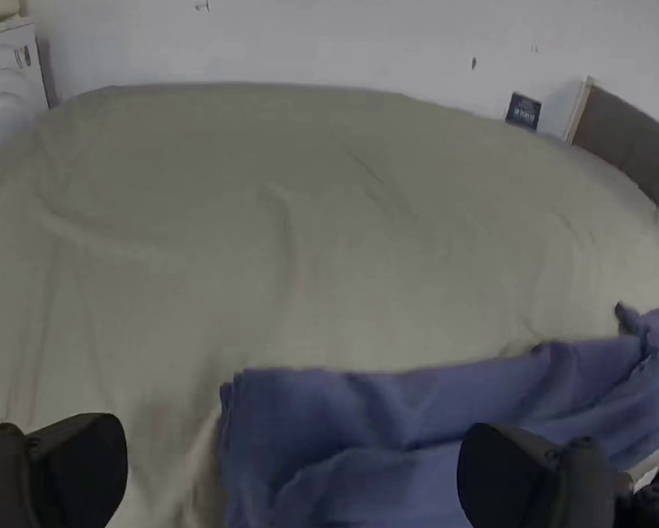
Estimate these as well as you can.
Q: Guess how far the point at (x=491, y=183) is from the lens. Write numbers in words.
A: Fifty-two centimetres
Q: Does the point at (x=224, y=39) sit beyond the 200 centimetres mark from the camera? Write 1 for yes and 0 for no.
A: 0
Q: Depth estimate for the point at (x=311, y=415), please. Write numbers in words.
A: Nineteen centimetres
